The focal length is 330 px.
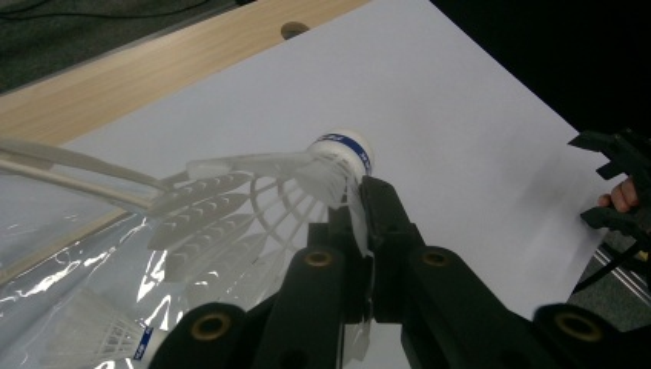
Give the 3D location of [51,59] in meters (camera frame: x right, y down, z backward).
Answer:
(-0.917, -0.418, -1.103)

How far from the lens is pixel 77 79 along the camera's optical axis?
39.6 centimetres

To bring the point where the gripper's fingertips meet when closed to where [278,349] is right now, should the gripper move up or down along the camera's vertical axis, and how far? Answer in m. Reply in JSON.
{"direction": "down", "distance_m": 0.018}

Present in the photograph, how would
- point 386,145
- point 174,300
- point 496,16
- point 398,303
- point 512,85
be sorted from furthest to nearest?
point 496,16 > point 512,85 > point 386,145 > point 174,300 > point 398,303

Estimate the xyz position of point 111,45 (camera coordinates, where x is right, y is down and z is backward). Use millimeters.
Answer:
(-766, -496, -1178)

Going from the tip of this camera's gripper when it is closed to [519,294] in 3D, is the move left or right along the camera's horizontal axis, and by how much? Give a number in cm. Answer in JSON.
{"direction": "right", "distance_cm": 22.2}

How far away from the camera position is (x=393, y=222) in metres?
0.085

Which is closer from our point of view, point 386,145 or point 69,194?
point 69,194

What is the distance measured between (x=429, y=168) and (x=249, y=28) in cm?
33.0

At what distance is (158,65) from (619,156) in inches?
22.51

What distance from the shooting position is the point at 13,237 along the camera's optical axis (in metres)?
0.301

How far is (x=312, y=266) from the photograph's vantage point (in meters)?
0.071

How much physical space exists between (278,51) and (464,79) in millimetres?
291

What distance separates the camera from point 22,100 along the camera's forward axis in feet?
1.211

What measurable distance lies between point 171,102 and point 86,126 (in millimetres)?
94

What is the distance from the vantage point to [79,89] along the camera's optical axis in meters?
0.389

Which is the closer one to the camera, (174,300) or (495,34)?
(174,300)

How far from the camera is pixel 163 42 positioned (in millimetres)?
446

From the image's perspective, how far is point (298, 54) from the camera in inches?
18.34

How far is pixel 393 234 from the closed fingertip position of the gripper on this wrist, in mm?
35

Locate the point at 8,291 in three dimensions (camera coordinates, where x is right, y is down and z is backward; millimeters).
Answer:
(-273, 92, -284)

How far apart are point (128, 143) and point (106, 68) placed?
0.415ft

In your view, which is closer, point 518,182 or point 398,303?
point 398,303

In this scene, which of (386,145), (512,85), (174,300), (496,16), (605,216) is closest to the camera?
(174,300)

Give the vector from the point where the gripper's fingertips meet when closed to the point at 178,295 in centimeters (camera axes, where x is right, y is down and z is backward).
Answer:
(-14.8, 9.7, -19.9)

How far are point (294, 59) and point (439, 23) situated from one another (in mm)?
278

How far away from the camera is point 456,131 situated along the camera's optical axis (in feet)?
1.563
